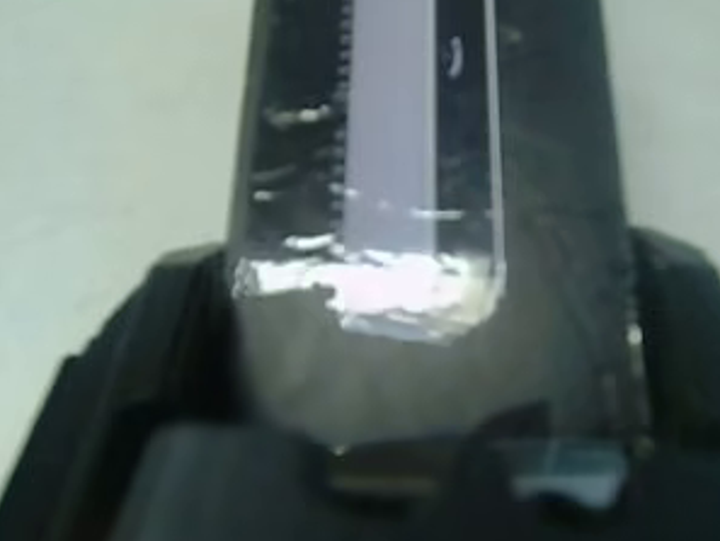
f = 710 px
Question: Is point [573, 59] at a shallower depth than point [609, 428]? (Y/N)
Answer: N.

Question: Estimate the camera's range to point [306, 61]. [inches] No need to be exact. Number only.
Answer: 4

Question: What's the depth to point [711, 396]? [inches] No need to be exact. Number only.
Answer: 3

Question: For this image, determine the depth of point [602, 132]. [inches] No need to be exact. Number only.
Answer: 4

Question: What distance separates point [296, 294] from the camera? [inches] No need to be exact. Number only.
Answer: 4

Question: Need depth of point [64, 406] from the camera. [inches] No need to be exact. Number only.
Answer: 3

